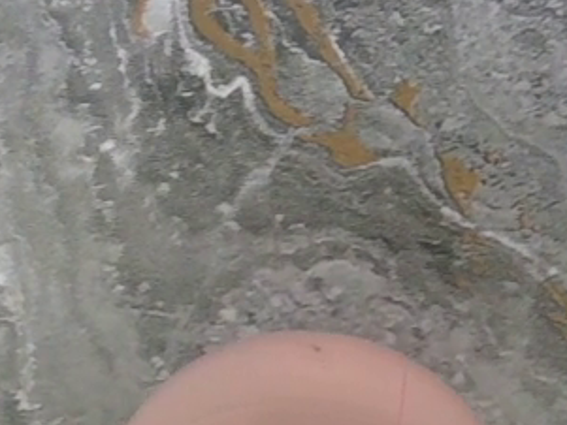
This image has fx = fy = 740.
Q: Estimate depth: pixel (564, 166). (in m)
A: 0.10 metres
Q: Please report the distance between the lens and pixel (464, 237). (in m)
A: 0.10 metres
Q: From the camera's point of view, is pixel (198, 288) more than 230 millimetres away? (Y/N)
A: N
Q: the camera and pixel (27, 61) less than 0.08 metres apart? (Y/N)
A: N
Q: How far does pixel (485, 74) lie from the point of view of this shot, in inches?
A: 4 inches
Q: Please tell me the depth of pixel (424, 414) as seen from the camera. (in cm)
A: 8 centimetres
